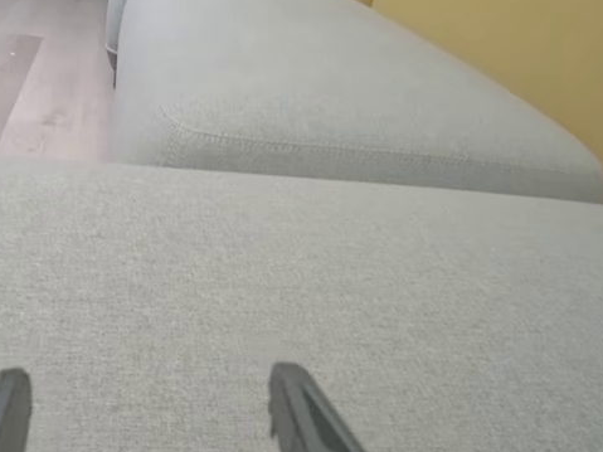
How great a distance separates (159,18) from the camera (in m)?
1.10

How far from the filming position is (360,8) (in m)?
1.44

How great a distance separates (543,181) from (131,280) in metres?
0.60

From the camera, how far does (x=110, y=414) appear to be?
217mm

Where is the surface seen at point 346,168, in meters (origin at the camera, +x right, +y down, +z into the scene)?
(0.045, -0.060, 0.714)

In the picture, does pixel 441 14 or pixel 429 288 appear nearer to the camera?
pixel 429 288

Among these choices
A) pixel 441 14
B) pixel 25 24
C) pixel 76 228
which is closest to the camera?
pixel 76 228

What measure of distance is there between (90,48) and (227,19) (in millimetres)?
1388

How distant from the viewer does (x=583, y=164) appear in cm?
83.0

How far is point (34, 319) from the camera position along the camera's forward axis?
254 mm

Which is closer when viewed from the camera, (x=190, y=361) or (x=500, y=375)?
(x=190, y=361)

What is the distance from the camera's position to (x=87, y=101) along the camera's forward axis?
5.646 feet

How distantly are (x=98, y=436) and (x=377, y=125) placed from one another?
0.59 meters

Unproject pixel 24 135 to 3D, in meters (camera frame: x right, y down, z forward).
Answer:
(-0.655, -0.228, 1.424)

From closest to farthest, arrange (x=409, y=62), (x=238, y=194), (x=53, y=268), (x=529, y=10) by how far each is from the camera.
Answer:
(x=53, y=268)
(x=238, y=194)
(x=409, y=62)
(x=529, y=10)

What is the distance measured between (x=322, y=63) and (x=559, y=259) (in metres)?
0.53

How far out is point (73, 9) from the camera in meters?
2.79

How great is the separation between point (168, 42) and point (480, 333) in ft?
2.46

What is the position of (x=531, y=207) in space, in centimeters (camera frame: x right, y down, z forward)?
(16.6, -1.1, 51.7)

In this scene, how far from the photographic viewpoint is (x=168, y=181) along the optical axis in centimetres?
42.7

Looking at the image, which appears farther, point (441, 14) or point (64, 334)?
point (441, 14)

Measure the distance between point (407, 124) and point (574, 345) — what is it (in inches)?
18.25

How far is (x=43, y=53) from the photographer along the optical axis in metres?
2.08
